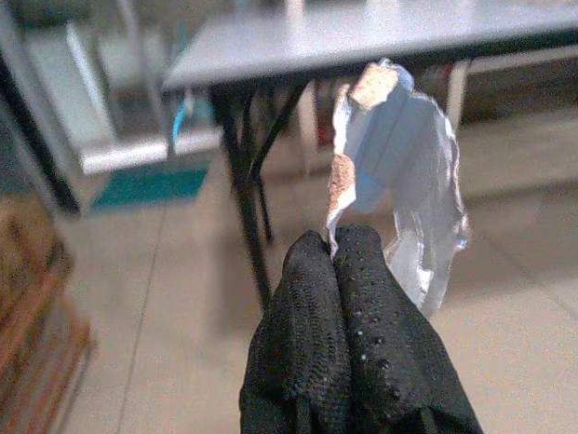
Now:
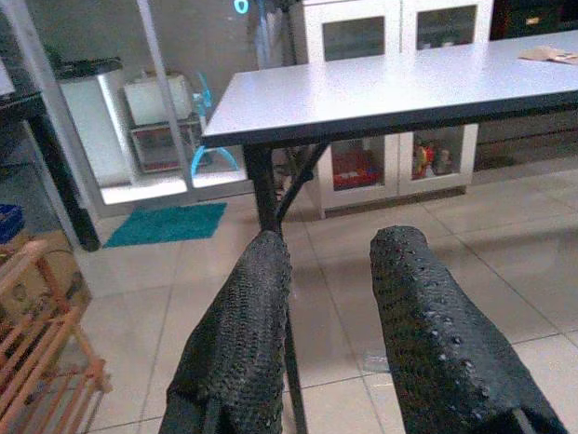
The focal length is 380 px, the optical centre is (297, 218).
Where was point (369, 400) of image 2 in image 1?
hidden
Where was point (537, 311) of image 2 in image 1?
[516, 264]
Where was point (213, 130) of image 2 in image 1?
[177, 79]
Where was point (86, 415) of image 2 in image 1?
[74, 376]
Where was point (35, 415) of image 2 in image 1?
[24, 377]
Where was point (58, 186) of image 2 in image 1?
[30, 150]
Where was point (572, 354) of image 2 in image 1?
[548, 303]
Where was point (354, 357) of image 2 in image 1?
hidden
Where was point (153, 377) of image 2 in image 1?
[139, 338]
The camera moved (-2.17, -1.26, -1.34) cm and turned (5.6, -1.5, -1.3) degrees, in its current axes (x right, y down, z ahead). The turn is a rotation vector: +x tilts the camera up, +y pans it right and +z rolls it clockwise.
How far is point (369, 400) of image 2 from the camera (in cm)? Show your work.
In image 1: hidden, so can't triangulate
Estimated depth: about 87.8 cm
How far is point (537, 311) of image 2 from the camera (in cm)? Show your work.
In image 1: (516, 264)
Lens distortion: small
Corrected for the turn = (516, 264) rotated by (-5.6, 1.5, 1.3) degrees = (532, 309)
Disparity in x = 532 - 537 = -5 px, too small to triangulate
Estimated depth: about 105.1 cm
